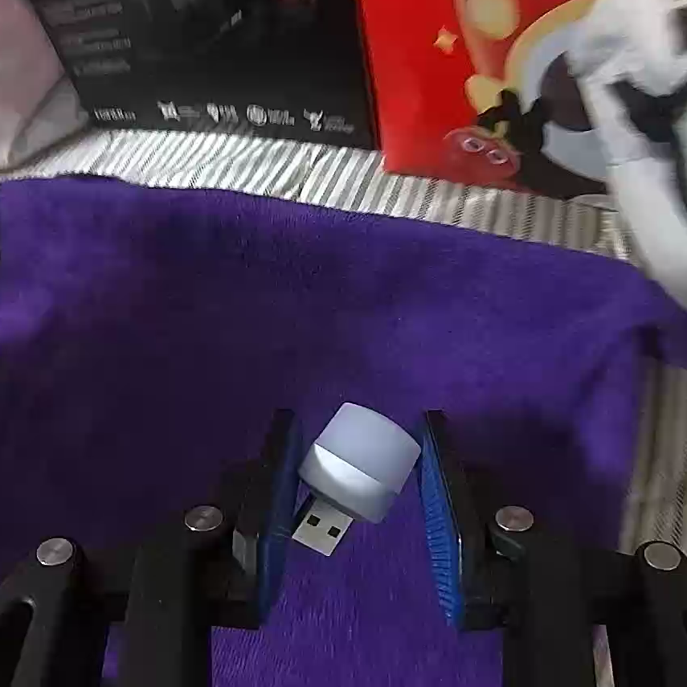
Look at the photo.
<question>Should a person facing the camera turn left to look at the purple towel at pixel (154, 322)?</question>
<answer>no</answer>
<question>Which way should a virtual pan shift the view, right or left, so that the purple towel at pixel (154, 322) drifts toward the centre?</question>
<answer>left</answer>
